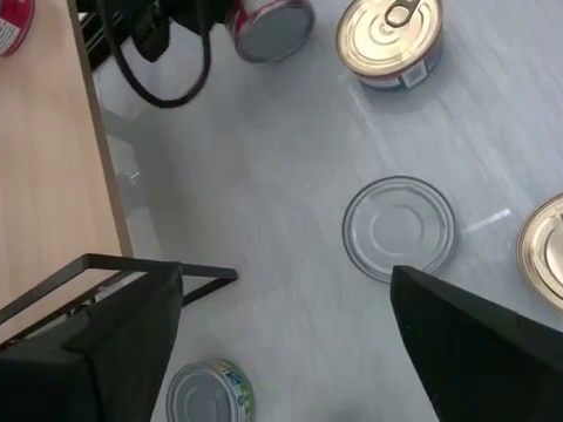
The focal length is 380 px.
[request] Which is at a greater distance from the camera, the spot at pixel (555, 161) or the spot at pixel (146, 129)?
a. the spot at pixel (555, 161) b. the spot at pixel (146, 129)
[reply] b. the spot at pixel (146, 129)
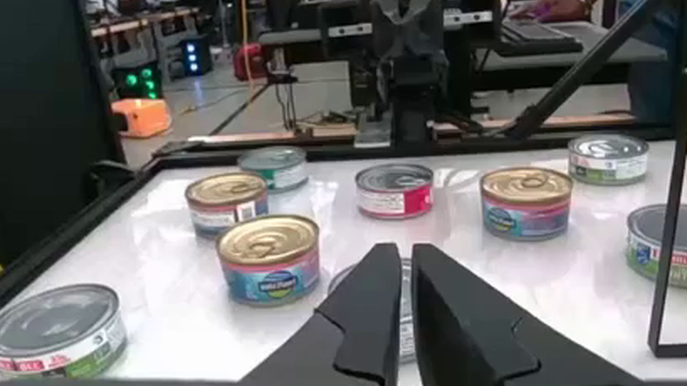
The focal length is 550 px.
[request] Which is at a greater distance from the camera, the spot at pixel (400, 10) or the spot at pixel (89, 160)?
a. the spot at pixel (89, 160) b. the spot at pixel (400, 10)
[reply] a. the spot at pixel (89, 160)
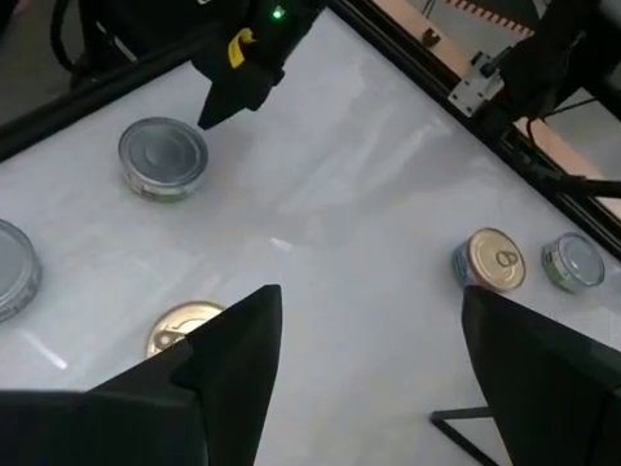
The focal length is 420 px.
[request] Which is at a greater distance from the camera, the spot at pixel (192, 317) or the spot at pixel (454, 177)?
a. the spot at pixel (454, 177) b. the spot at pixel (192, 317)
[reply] a. the spot at pixel (454, 177)
